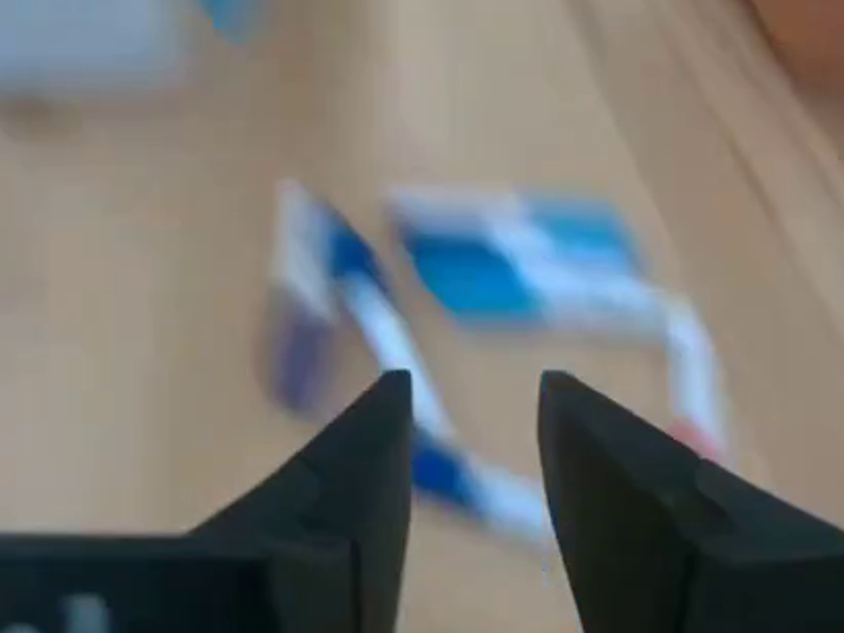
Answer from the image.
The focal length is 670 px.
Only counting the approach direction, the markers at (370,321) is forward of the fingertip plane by 13 cm.
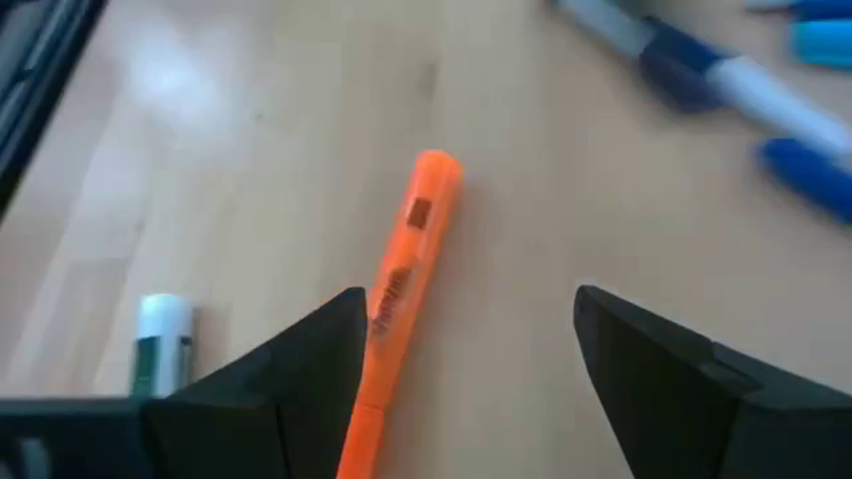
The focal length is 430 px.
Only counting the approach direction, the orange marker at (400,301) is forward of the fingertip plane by 3 cm.
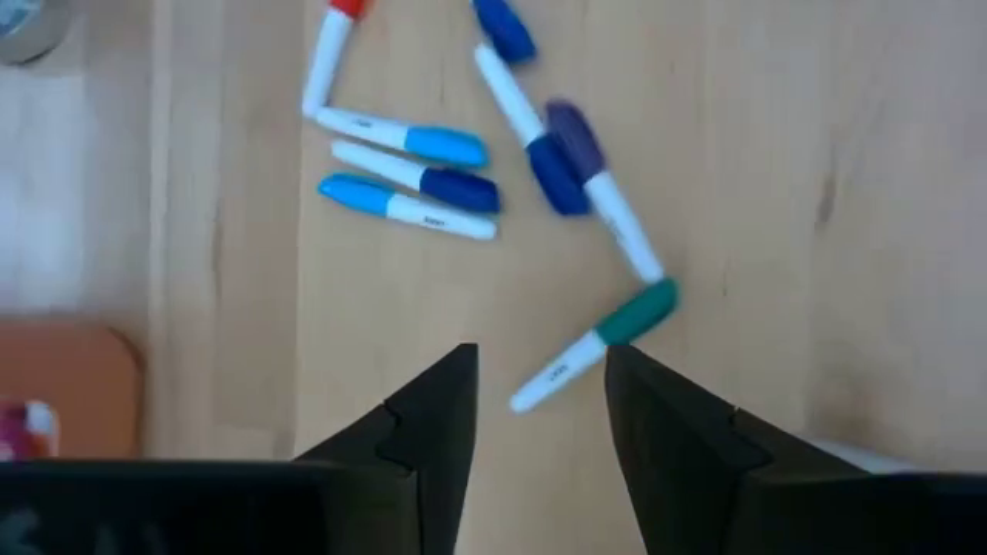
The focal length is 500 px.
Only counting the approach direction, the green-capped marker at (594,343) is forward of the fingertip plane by 9 cm.
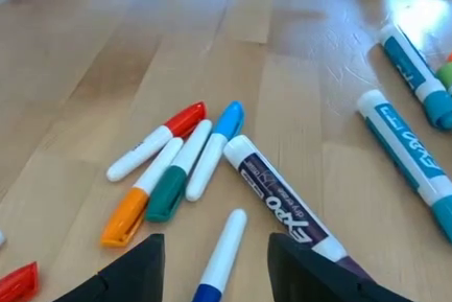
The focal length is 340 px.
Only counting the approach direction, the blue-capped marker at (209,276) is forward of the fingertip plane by 5 cm.
